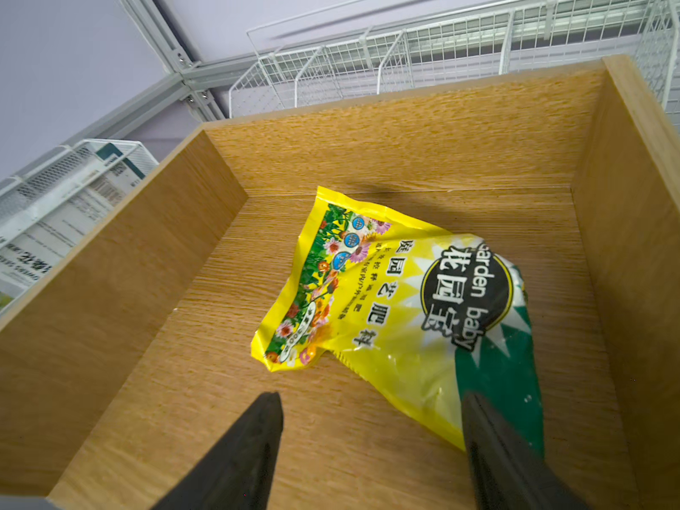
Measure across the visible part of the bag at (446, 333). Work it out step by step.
Actual span: about 14.4 cm
Edges: (292, 270), (534, 369)
Span in pixels = sqrt((534 - 292)^2 + (369 - 270)^2) = 261 px
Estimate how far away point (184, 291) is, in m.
0.249
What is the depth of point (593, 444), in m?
0.125
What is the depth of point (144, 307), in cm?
22.2
